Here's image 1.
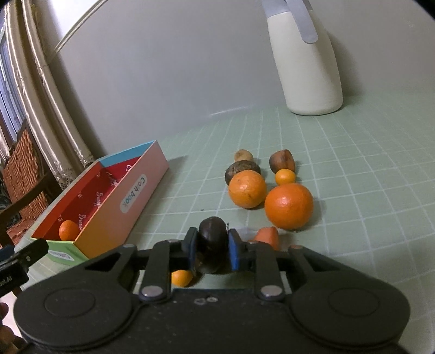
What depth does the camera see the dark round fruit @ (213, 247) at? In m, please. 0.120
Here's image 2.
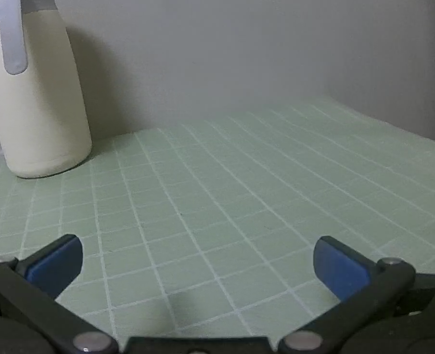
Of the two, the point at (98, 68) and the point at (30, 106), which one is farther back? point at (98, 68)
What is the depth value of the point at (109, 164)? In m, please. 0.449
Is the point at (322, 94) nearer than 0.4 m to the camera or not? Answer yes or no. no
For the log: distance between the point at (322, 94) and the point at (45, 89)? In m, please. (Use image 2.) 0.510
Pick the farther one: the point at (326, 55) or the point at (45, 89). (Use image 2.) point at (326, 55)
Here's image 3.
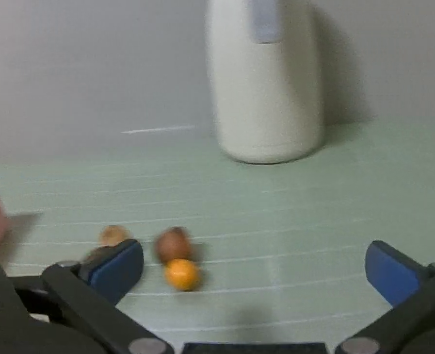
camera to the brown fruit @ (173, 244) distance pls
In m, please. 0.251
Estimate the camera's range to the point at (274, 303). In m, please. 0.220
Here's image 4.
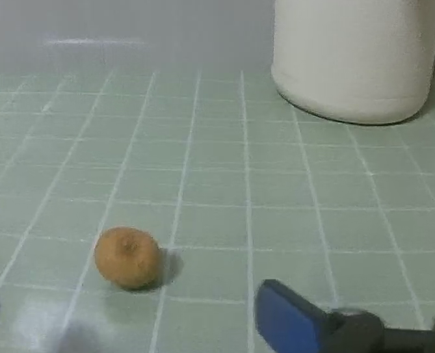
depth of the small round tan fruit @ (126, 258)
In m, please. 0.191
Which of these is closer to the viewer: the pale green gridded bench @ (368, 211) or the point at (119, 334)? point at (119, 334)
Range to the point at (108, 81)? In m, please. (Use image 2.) 0.539
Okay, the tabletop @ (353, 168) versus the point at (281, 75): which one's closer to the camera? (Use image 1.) tabletop @ (353, 168)
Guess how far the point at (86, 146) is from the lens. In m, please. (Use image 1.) 0.720
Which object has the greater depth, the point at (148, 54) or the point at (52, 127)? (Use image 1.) point at (52, 127)
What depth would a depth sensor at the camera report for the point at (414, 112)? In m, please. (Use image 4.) 0.343
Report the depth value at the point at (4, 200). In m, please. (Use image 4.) 0.253
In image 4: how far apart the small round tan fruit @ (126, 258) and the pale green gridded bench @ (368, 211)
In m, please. 0.134
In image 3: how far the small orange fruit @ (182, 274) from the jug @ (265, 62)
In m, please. 0.233
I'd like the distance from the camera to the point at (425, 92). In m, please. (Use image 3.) 0.480
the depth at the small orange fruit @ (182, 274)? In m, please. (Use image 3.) 0.235
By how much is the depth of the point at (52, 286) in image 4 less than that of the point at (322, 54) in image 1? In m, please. 0.067
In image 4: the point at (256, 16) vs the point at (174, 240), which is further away point at (256, 16)
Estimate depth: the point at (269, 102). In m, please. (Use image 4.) 0.364
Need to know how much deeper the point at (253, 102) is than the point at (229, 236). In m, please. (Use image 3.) 0.084
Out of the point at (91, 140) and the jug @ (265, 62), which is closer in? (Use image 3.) jug @ (265, 62)
